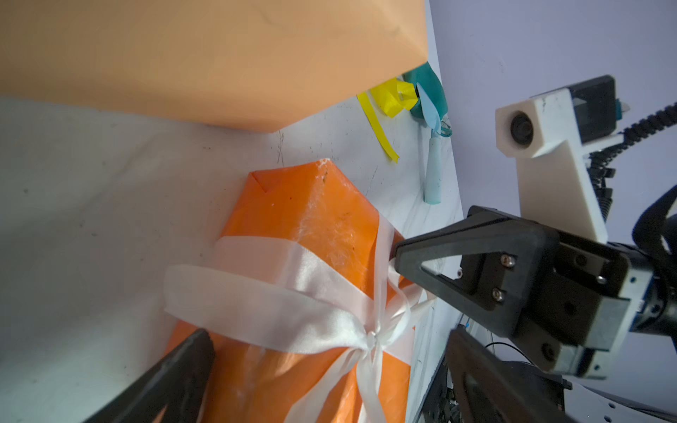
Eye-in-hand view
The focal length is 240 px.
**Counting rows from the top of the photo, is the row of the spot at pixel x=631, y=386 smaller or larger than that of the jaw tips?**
The row number is larger for the spot at pixel x=631, y=386.

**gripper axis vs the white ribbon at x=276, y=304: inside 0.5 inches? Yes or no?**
no

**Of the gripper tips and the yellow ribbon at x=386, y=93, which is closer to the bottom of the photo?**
The gripper tips are nearer the bottom of the photo than the yellow ribbon at x=386, y=93.

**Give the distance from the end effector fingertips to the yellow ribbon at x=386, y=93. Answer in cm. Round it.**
28 centimetres from the fingertips.

